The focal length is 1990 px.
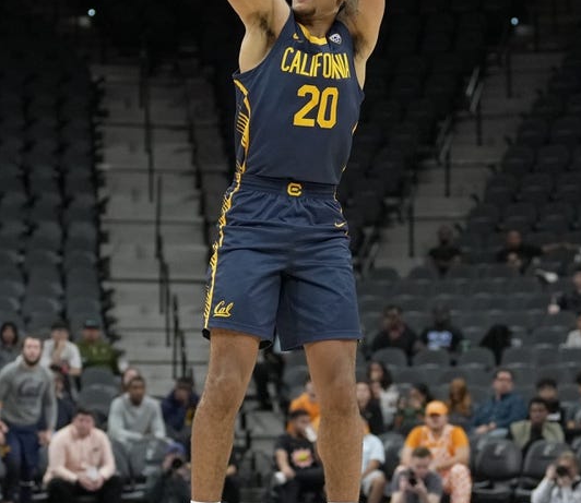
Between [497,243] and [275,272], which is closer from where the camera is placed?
[275,272]

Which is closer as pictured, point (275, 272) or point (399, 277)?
point (275, 272)

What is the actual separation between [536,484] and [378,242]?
6755mm

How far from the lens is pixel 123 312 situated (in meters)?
22.7

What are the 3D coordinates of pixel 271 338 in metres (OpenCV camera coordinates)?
(-0.07, 0.30, 6.94)

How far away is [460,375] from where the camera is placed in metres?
18.8

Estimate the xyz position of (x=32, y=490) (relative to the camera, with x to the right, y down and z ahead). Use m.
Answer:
(-2.27, 2.10, 17.59)

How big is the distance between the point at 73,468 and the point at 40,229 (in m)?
5.24

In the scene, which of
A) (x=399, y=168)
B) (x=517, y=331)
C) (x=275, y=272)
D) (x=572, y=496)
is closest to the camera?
(x=275, y=272)

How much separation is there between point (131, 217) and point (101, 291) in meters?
3.16

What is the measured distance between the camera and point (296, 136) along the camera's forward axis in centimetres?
684

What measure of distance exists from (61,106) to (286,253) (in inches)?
699

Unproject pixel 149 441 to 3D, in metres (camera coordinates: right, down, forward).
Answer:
(-1.25, 1.68, 17.62)

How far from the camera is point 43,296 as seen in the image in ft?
67.8

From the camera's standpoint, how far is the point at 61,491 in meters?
17.3

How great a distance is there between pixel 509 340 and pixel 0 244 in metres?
5.58

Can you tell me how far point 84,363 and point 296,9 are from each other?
41.9 feet

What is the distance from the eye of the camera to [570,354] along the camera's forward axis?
19.0 metres

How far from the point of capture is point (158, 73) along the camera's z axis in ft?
91.0

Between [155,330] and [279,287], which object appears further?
[155,330]

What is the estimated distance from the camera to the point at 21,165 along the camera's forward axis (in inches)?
903

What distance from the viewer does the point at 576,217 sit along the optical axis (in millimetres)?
22227

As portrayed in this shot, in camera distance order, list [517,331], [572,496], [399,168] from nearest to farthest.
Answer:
1. [572,496]
2. [517,331]
3. [399,168]
